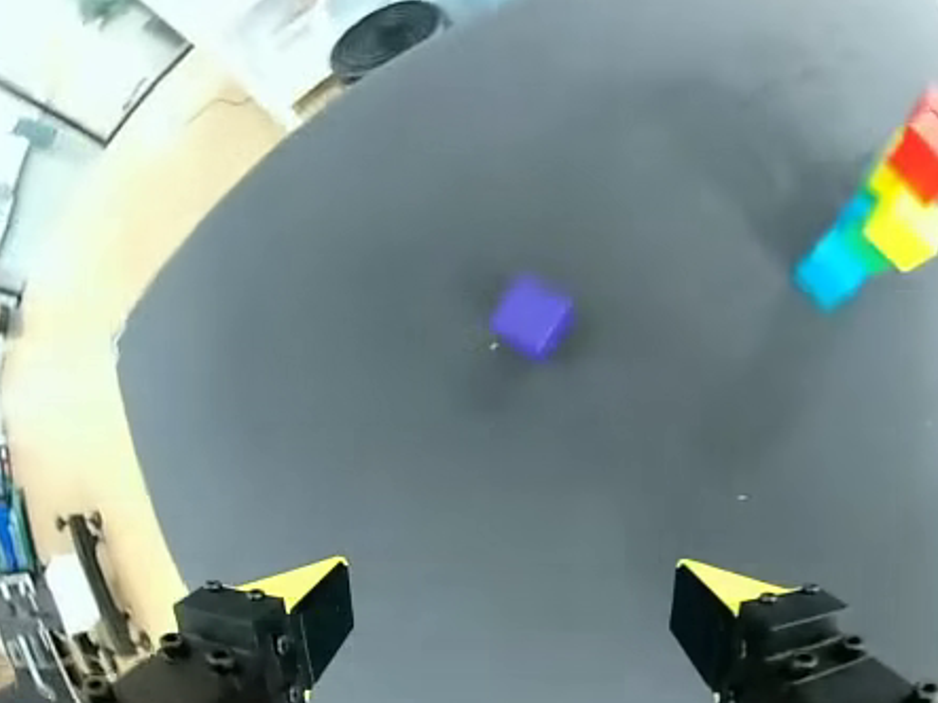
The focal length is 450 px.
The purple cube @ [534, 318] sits 21 cm from the camera.
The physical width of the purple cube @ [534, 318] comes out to 4 cm.
